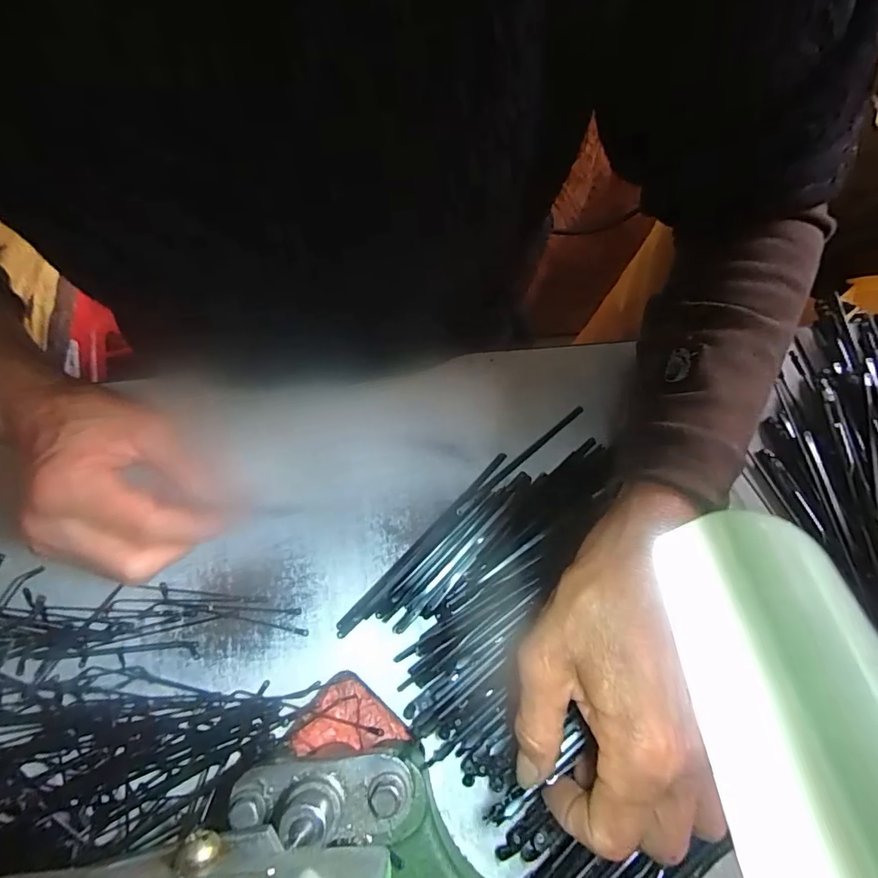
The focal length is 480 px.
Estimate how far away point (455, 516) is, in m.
0.274
